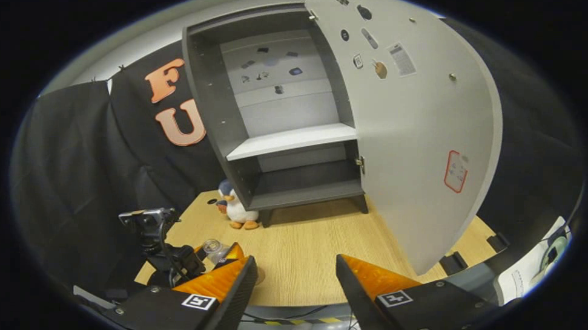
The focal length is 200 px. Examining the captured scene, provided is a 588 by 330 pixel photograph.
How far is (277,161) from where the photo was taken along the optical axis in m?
1.008

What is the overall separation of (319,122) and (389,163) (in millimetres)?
582

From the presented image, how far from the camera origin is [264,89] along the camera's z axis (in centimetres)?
80.4

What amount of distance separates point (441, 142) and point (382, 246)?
517 millimetres

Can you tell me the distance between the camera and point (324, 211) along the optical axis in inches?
31.01

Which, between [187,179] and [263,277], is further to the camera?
[187,179]

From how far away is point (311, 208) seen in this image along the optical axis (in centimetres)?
83.5

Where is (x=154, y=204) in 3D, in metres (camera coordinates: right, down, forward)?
(-0.911, 0.264, 0.992)

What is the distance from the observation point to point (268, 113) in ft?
2.795

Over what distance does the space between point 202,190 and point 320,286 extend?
1.035m

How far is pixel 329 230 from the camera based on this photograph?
672 mm

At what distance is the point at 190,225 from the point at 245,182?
0.489 meters

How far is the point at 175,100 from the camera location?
35.60 inches

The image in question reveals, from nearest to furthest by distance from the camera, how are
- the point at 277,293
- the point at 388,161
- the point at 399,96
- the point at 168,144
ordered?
the point at 399,96
the point at 388,161
the point at 277,293
the point at 168,144

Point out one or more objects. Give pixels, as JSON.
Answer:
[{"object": "bottle", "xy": [214, 249]}]

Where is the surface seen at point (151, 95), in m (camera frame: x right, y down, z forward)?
(-0.849, -0.510, 0.860)

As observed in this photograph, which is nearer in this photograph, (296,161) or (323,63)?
(323,63)

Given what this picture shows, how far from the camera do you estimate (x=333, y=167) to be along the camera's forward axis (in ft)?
3.096
